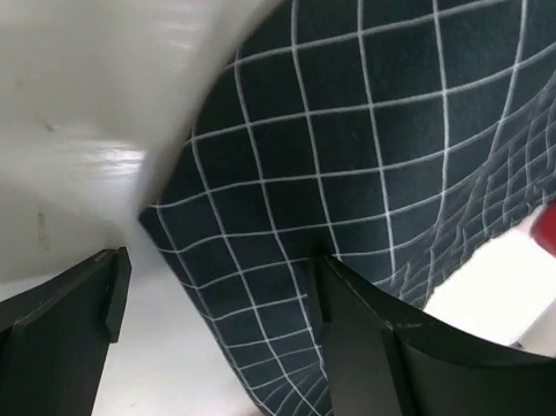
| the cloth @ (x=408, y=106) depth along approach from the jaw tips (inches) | 0.6 |
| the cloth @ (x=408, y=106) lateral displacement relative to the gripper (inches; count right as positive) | +2.1 |
